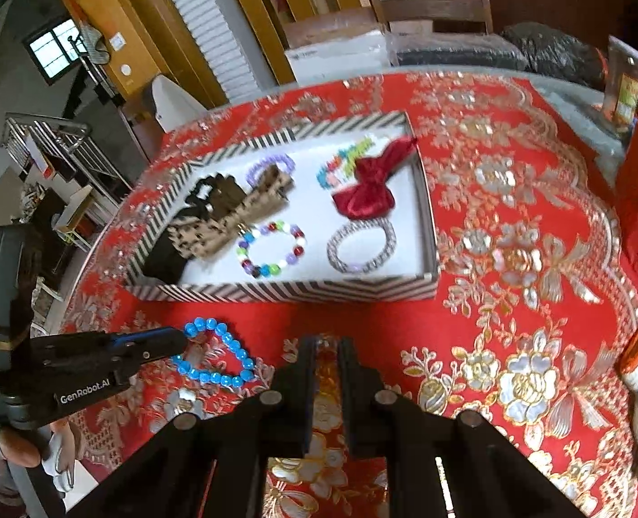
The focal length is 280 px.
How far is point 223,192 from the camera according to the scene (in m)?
0.30

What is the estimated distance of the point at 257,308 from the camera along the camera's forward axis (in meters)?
0.24

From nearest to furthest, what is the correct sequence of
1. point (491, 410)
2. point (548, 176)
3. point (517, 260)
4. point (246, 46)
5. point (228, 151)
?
point (491, 410) < point (517, 260) < point (548, 176) < point (228, 151) < point (246, 46)

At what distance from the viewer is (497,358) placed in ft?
0.50

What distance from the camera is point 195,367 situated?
0.725 feet

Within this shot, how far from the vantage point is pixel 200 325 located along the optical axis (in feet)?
0.79

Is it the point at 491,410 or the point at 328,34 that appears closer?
the point at 491,410

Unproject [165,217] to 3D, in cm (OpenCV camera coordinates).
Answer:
(-21.5, -6.0, 34.3)

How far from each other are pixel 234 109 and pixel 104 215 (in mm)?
2646

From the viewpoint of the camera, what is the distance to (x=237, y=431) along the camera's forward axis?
6.1 centimetres

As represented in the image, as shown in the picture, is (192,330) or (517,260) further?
(192,330)

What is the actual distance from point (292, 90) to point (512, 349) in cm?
57.8

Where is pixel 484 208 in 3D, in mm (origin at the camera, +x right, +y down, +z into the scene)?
(155, -49, 223)

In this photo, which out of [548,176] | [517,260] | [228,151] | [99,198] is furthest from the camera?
[99,198]

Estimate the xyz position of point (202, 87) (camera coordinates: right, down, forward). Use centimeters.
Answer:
(-53.6, -80.2, 102.3)

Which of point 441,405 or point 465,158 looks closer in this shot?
point 441,405

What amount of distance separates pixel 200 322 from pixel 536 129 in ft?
1.56

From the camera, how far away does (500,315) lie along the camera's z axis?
16.9cm

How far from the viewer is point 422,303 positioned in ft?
0.64

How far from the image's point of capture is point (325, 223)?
26.5 cm

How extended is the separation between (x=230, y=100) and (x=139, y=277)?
115.3 centimetres

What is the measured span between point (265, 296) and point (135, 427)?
20.4cm
